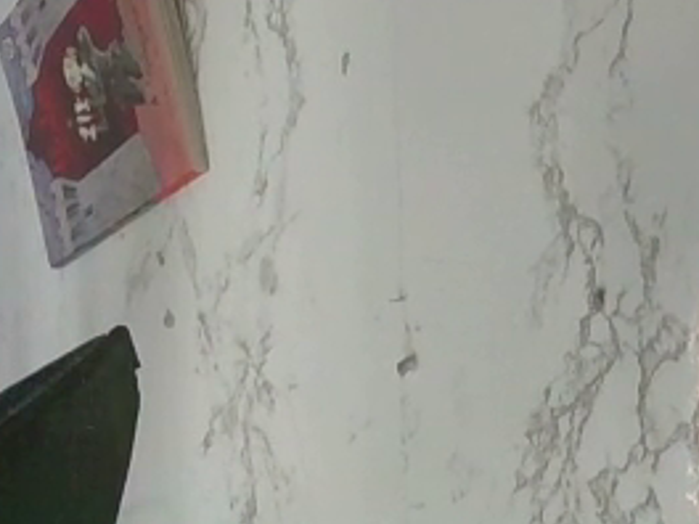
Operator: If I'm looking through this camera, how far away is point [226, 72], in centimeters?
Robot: 37.0 centimeters
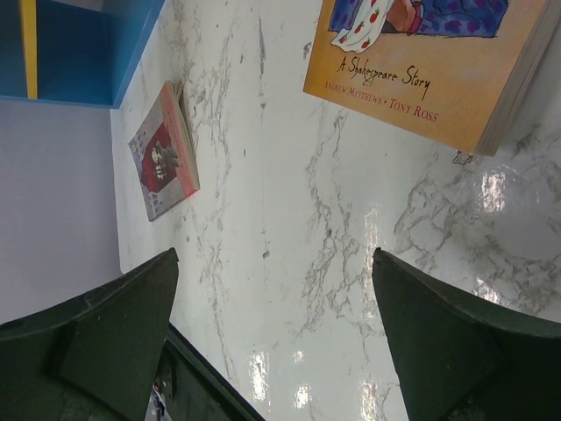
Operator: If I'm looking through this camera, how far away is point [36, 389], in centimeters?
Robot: 6.3 centimeters
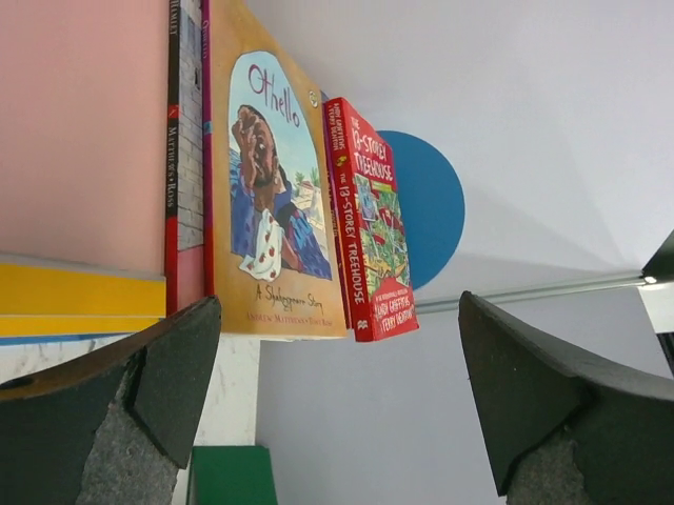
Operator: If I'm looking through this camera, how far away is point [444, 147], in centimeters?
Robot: 56.3 centimeters
